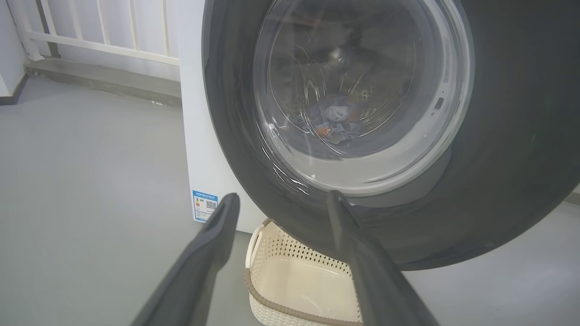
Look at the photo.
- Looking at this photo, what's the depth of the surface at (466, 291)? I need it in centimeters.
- 63.4cm
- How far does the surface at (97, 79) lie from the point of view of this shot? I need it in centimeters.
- 118.5cm
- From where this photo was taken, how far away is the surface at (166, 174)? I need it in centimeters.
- 80.2cm
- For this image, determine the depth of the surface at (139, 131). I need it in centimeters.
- 98.6cm
